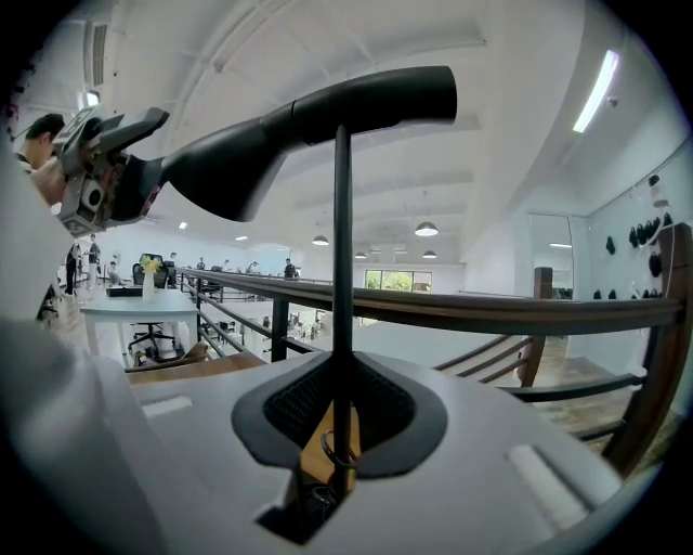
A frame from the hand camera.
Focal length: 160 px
[request] Checking: how far is the lamp stem at pixel (340,239) from my camera right now?
[reply] The estimated depth of the lamp stem at pixel (340,239) from the camera is 0.11 meters.
[request] Could you estimate how far pixel (297,287) is from the camera?
[reply] The picture puts pixel (297,287) at a depth of 0.56 meters.
[request] I'm trying to figure out if pixel (210,373) or pixel (432,195) is closer to the camera. Which?
[reply] Of pixel (210,373) and pixel (432,195), the lower depth value goes to pixel (210,373).
